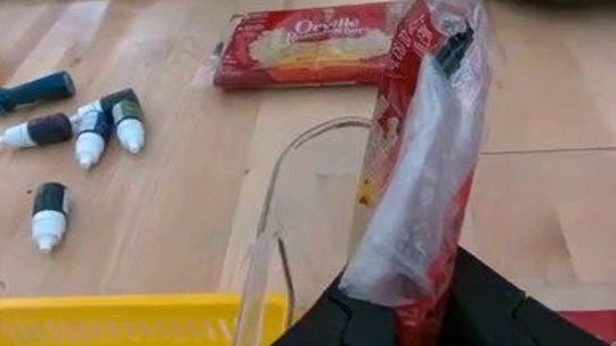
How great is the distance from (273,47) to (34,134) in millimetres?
185

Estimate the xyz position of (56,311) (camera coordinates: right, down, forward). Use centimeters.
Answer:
(-10.3, 5.7, 22.4)

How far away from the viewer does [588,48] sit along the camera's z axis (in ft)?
1.22

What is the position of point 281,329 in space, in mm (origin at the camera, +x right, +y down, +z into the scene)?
(-9, 59, 196)

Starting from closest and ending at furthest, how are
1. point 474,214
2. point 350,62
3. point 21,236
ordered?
point 474,214, point 21,236, point 350,62

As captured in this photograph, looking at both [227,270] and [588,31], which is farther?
[588,31]

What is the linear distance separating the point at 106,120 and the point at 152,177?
0.227 feet

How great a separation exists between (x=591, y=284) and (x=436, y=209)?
0.689ft

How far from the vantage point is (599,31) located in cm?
38.5

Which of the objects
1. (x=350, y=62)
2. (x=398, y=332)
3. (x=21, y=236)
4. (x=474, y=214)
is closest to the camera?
(x=398, y=332)

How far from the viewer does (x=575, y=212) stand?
10.78 inches

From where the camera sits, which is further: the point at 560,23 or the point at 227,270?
the point at 560,23

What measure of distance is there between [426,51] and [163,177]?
0.29 metres

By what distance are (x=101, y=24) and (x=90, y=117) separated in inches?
6.99

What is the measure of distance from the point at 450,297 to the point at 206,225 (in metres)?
0.25

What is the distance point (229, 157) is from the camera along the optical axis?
0.35 m

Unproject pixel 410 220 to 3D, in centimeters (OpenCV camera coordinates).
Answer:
(1.6, 0.7, 7.6)

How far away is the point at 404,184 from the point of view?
79 millimetres

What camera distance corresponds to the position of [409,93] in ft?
0.29

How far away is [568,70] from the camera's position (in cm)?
35.7

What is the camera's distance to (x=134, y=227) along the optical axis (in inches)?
12.76

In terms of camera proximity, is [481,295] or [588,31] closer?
[481,295]

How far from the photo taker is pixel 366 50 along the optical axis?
0.39m
